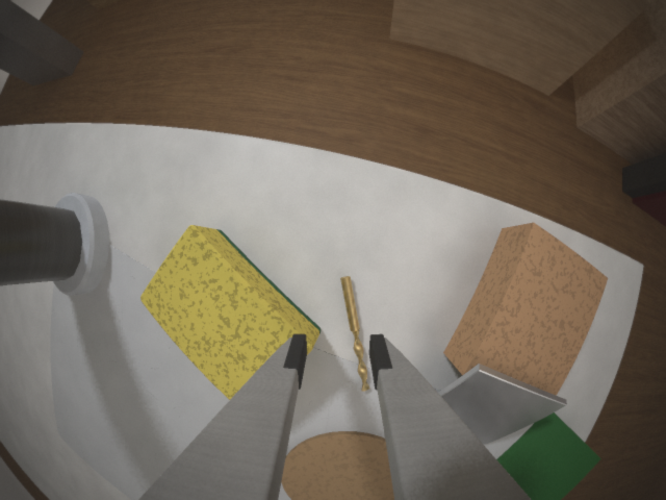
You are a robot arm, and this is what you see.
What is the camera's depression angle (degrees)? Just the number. 85
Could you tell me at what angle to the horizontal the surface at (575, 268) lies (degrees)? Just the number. 0
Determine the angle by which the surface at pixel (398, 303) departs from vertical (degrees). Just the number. 90
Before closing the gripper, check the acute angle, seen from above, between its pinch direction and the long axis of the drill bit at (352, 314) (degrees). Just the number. 79
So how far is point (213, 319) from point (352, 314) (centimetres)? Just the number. 8
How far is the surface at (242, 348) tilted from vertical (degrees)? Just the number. 90
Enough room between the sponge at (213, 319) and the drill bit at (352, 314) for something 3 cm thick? No
